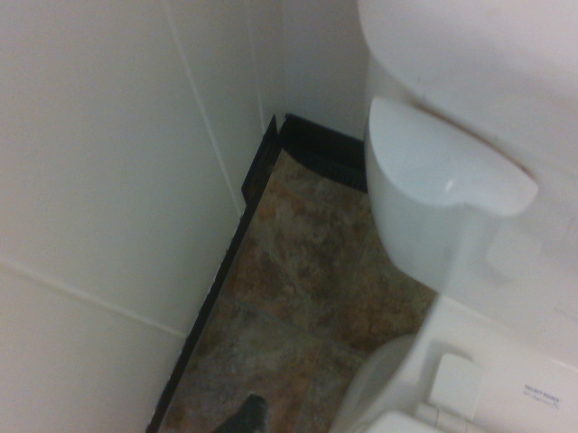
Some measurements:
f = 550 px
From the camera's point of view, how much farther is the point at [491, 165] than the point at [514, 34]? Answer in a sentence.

With the point at [514, 34] set to zero depth, the point at [491, 165] sits at 5.5 centimeters.

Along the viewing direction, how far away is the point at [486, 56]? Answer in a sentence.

The point at [486, 56] has a depth from the camera of 18.4 centimeters.

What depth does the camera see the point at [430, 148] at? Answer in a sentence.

From the lens, the point at [430, 148] is about 23.6 centimeters away.

